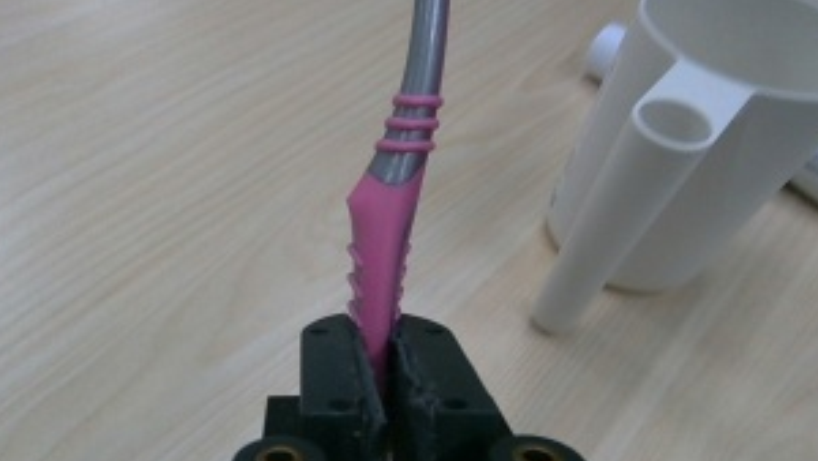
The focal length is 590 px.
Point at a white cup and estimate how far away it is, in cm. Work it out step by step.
Pixel: (748, 69)
Edge pixels: (603, 82), (746, 220)
Size in the image = √((746 - 603)² + (220 - 82)²) = 199 px
Physical size ≈ 7.3 cm
Depth = focal length · physical size / size in the image = 590 · 7.3 / 199 = 21.6 cm
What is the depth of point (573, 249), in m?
0.198
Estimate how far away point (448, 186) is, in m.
0.284
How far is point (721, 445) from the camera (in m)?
0.215
